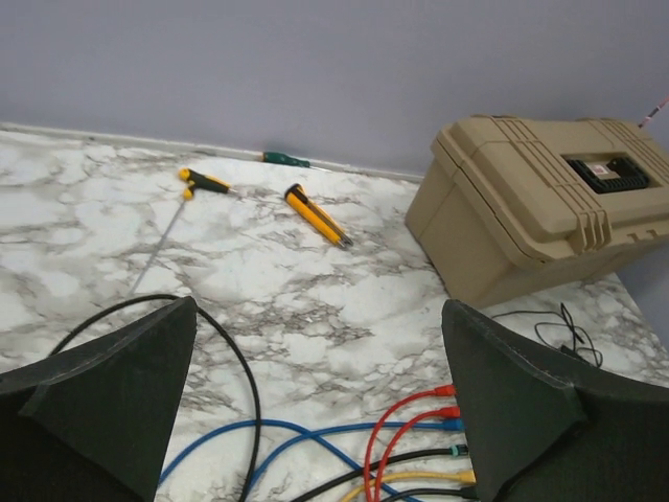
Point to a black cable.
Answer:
(241,357)

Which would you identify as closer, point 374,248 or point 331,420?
point 331,420

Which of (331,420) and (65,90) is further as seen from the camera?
(65,90)

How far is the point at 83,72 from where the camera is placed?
0.573m

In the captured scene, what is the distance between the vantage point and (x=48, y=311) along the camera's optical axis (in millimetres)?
454

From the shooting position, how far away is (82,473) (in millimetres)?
82

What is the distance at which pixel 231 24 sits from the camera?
550 mm

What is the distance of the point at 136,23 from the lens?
0.532 meters

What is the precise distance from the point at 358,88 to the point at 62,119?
46.3 centimetres

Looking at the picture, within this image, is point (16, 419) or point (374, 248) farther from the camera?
point (374, 248)

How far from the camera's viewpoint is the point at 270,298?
54.8 centimetres

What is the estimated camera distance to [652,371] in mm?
674

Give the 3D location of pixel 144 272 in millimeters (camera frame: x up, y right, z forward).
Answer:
(-21, -245, 517)

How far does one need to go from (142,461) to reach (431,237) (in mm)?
584

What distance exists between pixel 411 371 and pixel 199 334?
0.275m

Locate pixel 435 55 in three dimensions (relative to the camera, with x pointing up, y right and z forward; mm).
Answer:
(310, 151, 631)

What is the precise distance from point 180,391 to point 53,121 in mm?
674

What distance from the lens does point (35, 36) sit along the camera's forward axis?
1.729ft
